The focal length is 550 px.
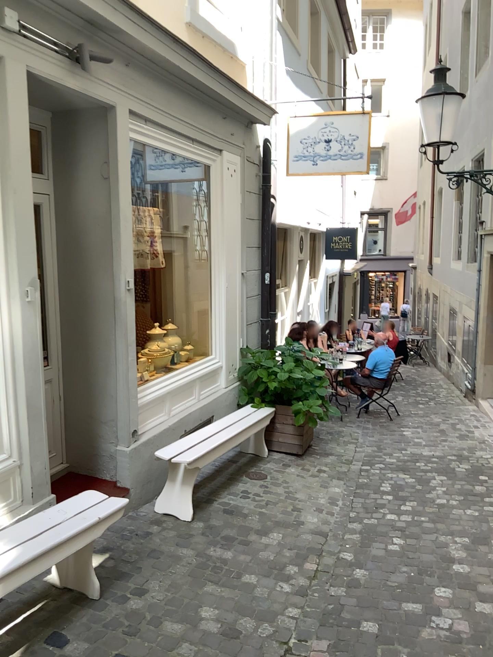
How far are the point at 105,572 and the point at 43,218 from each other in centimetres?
232

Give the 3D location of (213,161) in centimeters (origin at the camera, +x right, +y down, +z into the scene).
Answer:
(-31, -149, 497)

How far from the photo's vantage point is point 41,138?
12.0ft

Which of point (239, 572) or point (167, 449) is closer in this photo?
point (239, 572)

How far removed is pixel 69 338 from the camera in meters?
3.89

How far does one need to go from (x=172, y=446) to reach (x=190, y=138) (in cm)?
246

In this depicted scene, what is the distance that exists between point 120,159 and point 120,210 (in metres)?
0.33

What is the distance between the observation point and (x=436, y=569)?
3.22m

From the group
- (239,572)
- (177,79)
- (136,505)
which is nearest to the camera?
(239,572)

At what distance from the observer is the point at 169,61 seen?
12.2 ft

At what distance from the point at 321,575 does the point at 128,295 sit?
2.14 m

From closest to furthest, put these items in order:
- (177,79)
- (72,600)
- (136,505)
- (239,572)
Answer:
(72,600)
(239,572)
(136,505)
(177,79)

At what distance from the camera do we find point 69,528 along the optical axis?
8.24ft

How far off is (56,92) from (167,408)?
237cm

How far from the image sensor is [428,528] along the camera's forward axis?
3.81 meters

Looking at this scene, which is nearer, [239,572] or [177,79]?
[239,572]

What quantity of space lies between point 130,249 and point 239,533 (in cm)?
235

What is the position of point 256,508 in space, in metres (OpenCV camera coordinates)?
(0.07, 1.35, 4.07)

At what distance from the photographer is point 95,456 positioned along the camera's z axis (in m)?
3.91

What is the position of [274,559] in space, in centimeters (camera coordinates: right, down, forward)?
(16, 140, 331)

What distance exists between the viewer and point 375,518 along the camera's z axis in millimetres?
3986

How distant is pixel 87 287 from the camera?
3.77 m
